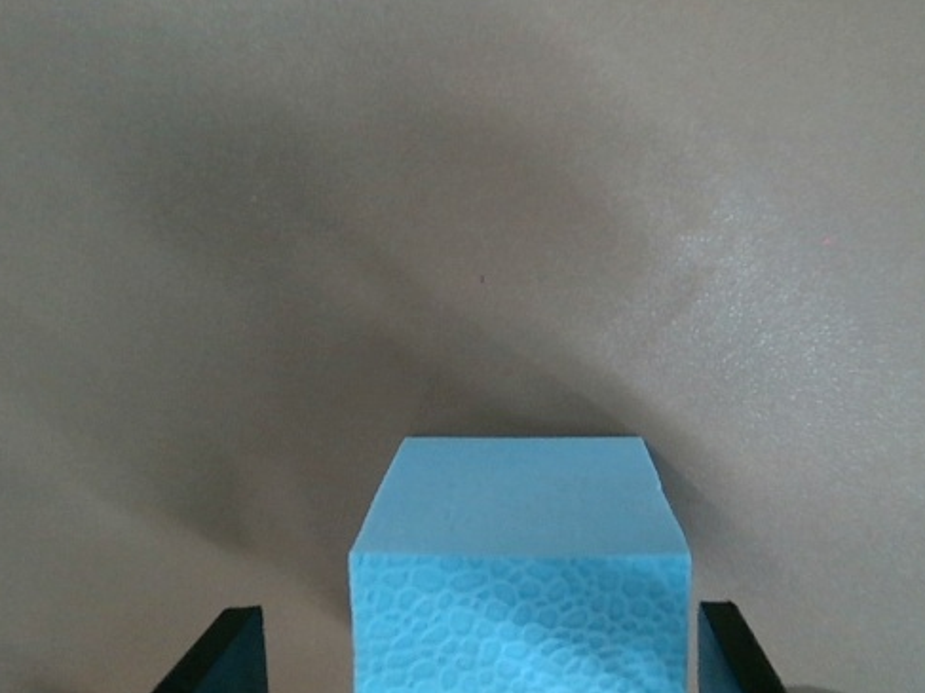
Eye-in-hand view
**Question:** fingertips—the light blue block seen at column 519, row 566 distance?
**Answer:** Approx. 49 millimeters.

